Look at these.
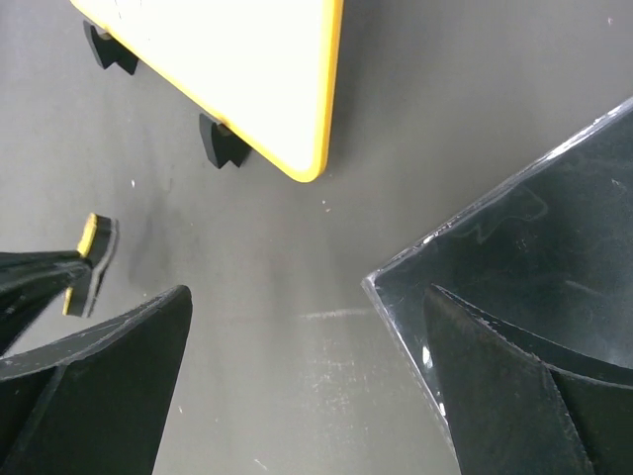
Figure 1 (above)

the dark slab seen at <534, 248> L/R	Right.
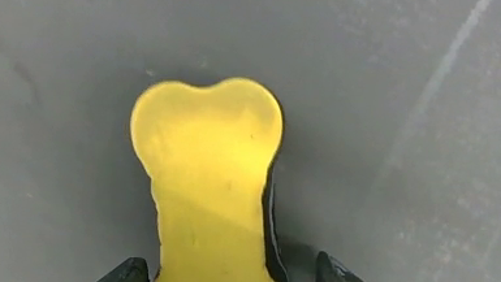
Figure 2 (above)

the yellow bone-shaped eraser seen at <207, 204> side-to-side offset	6 millimeters to the left.
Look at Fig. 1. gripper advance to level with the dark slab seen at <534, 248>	18 millimeters.
